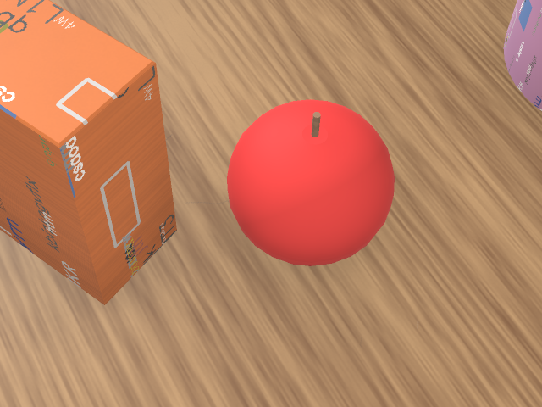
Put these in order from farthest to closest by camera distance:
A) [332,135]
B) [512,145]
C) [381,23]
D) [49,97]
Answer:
[381,23] → [512,145] → [332,135] → [49,97]

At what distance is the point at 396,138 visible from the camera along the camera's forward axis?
368 millimetres

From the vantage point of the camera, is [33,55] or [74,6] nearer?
[33,55]

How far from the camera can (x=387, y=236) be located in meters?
0.340

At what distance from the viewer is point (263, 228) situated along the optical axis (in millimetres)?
301

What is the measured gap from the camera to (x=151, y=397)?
30.2 cm

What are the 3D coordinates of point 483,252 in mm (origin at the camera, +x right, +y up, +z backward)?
(81, -19, -337)

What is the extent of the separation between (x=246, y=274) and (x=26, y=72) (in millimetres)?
114

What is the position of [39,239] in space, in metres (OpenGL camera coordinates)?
(-0.083, -0.013, -0.315)

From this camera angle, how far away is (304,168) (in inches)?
11.47

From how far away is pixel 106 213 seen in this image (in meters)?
0.286

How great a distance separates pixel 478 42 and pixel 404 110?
0.055 m

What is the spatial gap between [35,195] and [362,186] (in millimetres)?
107

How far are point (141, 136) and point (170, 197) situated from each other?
0.148ft

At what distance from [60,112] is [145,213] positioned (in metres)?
0.067

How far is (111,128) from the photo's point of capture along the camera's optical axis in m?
0.262

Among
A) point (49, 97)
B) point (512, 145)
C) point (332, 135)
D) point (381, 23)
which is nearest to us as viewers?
point (49, 97)

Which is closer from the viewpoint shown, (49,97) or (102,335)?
(49,97)

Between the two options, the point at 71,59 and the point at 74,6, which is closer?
the point at 71,59

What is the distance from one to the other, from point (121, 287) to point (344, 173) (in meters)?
0.094

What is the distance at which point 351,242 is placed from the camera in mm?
303

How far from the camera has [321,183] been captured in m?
0.291

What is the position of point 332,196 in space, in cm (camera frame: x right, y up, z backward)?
(2.0, 0.2, -29.1)
